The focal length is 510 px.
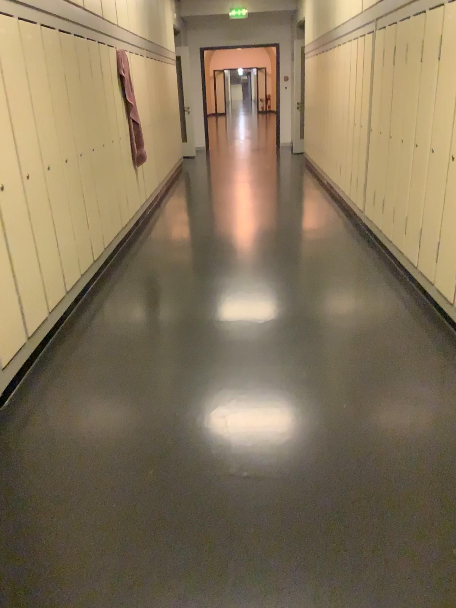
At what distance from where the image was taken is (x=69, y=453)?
2.10 meters

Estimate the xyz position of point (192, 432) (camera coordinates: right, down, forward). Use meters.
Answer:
(-0.15, 0.59, 2.21)

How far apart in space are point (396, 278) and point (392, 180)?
76 centimetres

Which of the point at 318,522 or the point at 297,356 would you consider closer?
the point at 318,522

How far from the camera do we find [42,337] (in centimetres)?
303

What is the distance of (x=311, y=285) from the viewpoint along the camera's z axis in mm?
3725

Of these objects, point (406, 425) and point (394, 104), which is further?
point (394, 104)

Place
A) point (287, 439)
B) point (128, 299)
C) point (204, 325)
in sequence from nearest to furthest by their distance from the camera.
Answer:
point (287, 439) < point (204, 325) < point (128, 299)

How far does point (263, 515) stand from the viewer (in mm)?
1758

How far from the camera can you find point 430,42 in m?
3.08

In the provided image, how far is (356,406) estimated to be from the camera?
91.7 inches

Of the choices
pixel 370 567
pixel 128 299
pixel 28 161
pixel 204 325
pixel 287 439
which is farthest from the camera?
pixel 128 299

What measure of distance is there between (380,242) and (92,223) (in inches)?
96.3

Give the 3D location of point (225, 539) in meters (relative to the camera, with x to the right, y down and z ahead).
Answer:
(0.00, 0.80, 1.67)

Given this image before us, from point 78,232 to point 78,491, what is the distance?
2.11m

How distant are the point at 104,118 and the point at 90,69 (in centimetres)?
52

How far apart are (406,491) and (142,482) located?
0.97 m

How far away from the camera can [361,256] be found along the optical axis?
4.28 m

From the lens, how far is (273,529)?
66.9 inches

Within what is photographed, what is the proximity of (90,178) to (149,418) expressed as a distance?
228 cm

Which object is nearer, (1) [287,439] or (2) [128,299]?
(1) [287,439]

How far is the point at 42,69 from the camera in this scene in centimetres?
296

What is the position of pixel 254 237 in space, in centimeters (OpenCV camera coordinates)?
(26, -58, 491)
